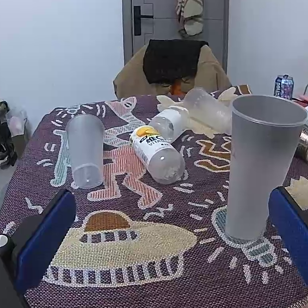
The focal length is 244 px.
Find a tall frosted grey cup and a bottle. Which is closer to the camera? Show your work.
Tall frosted grey cup: at (258, 165), depth ≈ 23.6 cm
Bottle: at (157, 154), depth ≈ 40.7 cm
Depths: 23.6 < 40.7
Closer: tall frosted grey cup
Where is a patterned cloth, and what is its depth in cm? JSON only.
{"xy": [132, 295], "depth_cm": 22.1}
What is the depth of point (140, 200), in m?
0.374
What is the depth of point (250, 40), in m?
1.681
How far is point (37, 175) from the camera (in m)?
0.403
